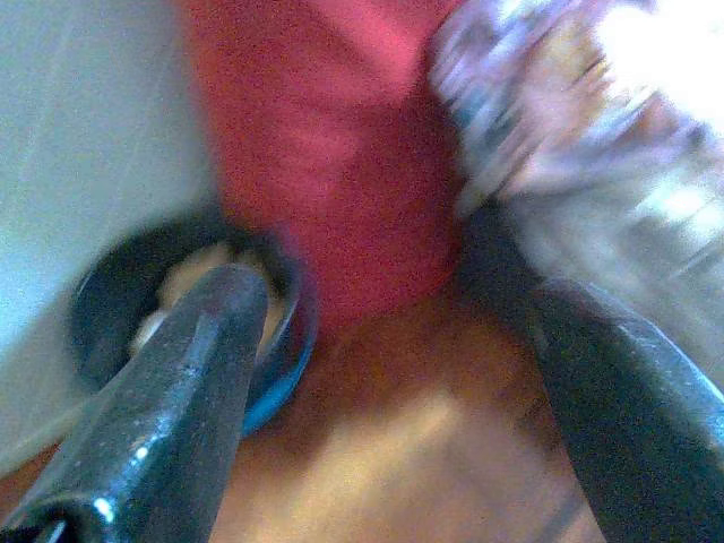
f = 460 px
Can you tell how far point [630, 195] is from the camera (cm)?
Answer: It's roughly 54.7 cm from the lens.
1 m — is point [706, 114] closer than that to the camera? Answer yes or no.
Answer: Yes
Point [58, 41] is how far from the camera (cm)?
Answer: 47.5 cm or so.
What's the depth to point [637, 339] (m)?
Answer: 0.070 m from the camera.
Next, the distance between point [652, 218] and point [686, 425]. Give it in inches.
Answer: Estimated: 22.5 in.
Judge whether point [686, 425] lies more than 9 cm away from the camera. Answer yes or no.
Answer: No
